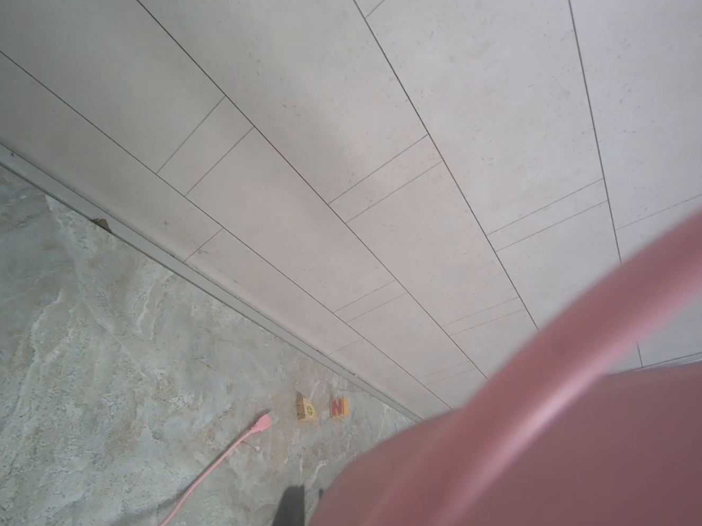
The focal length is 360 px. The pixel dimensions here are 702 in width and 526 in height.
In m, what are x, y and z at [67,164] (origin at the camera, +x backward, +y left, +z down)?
(-0.364, 0.311, -0.101)

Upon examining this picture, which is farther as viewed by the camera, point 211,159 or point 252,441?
point 252,441

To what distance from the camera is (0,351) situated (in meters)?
0.247

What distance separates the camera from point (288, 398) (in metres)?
0.516

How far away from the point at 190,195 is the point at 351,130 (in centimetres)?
19.8

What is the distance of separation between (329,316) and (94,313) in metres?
0.359

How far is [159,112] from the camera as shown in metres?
0.344

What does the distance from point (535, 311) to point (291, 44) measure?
0.547 m

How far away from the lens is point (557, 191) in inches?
18.46

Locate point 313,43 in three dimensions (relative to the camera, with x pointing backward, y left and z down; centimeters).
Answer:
(-32.6, 3.6, -17.6)

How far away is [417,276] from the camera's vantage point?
0.556 m

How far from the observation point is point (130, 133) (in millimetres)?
353

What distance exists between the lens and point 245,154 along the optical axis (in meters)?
0.387

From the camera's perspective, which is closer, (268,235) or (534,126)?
(534,126)

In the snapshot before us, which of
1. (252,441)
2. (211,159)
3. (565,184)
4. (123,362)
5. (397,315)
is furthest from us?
(397,315)

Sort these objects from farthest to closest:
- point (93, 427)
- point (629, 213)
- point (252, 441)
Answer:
point (629, 213), point (252, 441), point (93, 427)

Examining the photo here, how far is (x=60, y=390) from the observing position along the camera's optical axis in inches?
10.62

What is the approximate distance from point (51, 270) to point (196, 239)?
6.79 inches

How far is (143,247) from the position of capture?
1.378 feet

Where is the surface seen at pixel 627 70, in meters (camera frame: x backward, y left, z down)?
(-0.378, -0.245, -0.160)

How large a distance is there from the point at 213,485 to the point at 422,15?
465mm

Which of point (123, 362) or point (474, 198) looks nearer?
point (123, 362)

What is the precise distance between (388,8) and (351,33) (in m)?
0.033
